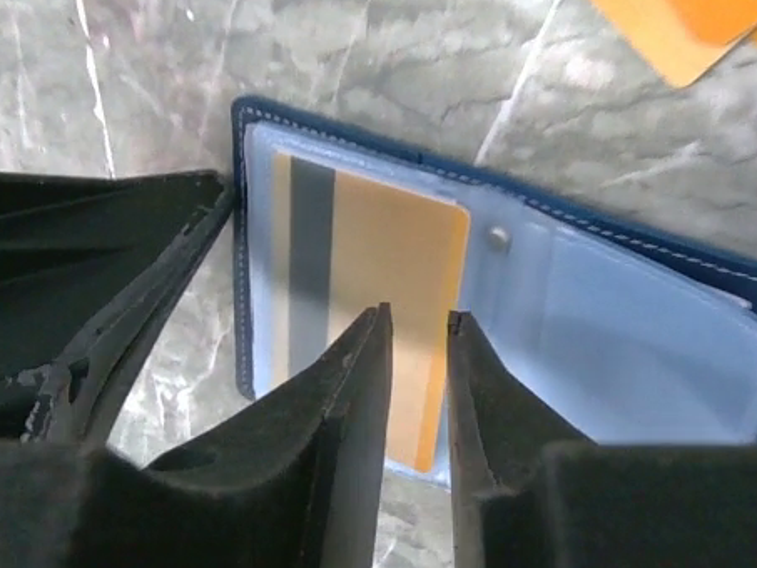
In standard image coordinates, is the x value of the card holder located at (640, 344) less than half the image width?

No

After spinning the image half a turn, is the card holder located at (640, 344) on the right-hand side?

No

